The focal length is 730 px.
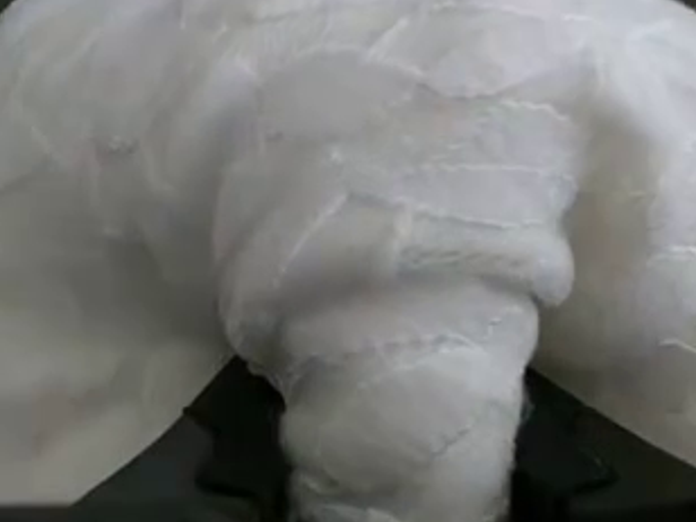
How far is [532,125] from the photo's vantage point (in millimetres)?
84

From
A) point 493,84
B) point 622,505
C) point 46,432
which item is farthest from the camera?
point 46,432

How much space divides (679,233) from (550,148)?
19mm

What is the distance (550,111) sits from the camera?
0.085 m

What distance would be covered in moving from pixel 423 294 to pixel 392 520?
0.021 m

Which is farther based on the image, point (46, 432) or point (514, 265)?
point (46, 432)

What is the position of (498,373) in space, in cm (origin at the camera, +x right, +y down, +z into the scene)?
(1.4, 1.1, 7.2)

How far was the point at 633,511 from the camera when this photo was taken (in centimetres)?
5.3

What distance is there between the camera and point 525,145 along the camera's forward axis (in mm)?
83

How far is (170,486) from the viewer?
0.060 m

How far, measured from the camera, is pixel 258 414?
7.4cm

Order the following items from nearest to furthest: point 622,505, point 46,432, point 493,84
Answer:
point 622,505 < point 493,84 < point 46,432

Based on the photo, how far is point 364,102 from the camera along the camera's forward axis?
0.273ft

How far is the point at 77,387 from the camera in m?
0.106

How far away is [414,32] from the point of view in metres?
0.086

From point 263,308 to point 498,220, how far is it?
0.086 feet

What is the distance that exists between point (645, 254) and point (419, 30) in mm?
37

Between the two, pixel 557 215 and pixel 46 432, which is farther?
pixel 46 432

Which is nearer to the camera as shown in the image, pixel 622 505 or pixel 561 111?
pixel 622 505

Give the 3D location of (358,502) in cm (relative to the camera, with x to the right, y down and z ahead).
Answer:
(0.1, 2.2, 6.8)

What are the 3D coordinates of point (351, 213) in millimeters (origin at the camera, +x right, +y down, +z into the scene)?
(0, -5, 77)

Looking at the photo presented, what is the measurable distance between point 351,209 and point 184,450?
1.16 inches

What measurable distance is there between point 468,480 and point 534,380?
0.020 meters
